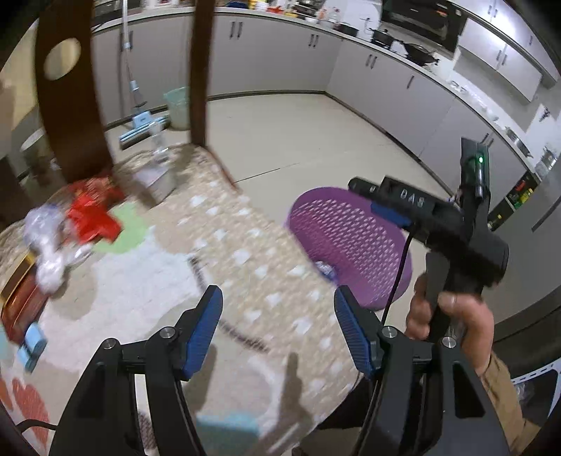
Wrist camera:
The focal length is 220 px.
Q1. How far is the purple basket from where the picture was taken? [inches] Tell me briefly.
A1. About 16.5 inches from the camera.

